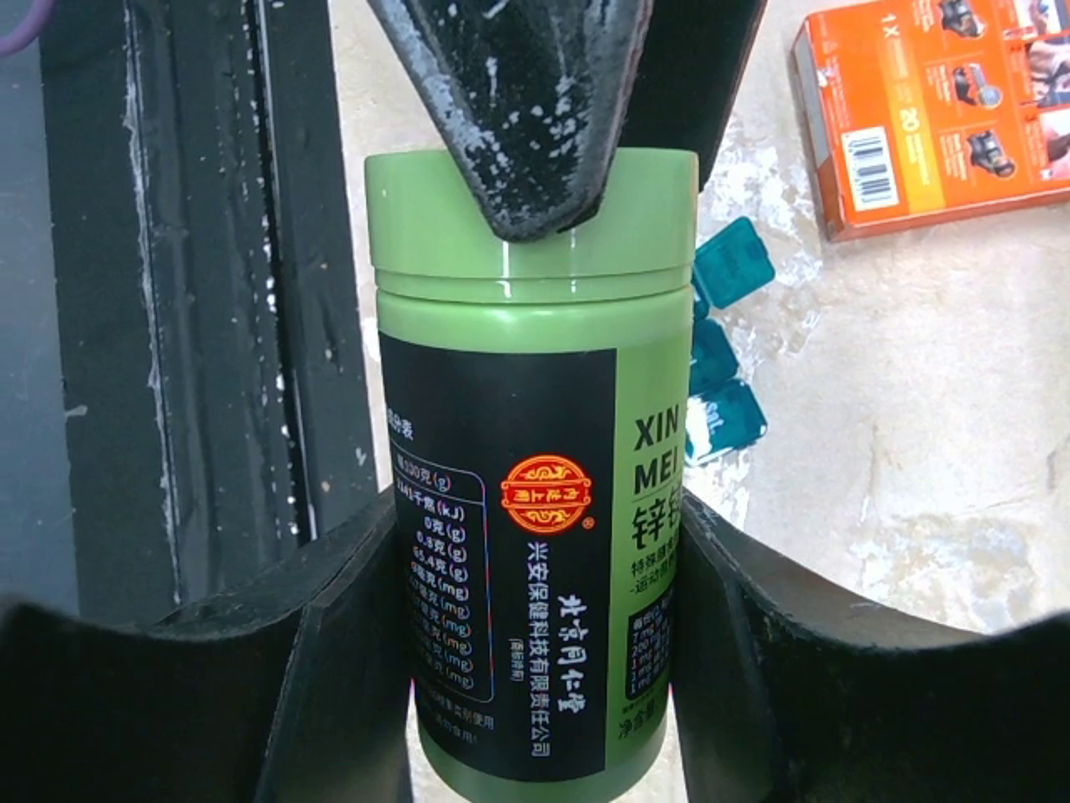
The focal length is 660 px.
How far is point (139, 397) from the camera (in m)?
0.319
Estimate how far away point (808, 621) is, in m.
0.070
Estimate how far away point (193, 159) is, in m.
0.327
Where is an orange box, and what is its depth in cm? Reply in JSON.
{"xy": [933, 99], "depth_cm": 28.3}
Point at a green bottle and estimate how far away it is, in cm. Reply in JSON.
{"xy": [537, 358], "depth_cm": 8.3}
